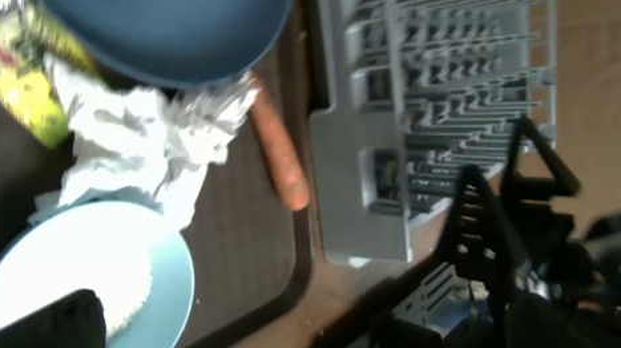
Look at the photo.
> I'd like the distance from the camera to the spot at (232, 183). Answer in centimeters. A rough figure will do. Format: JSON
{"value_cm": 36}
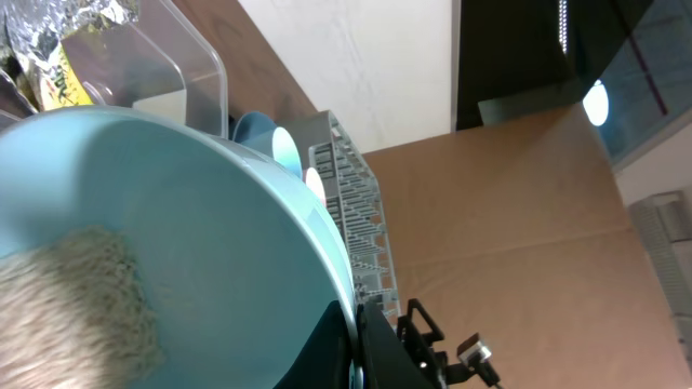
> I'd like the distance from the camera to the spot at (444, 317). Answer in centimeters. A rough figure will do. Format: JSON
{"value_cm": 107}
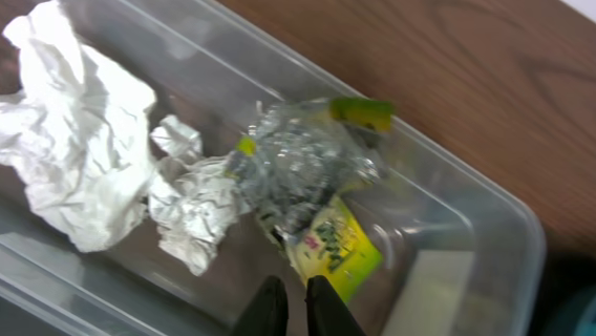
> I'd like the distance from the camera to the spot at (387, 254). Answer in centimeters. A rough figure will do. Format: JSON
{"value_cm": 24}
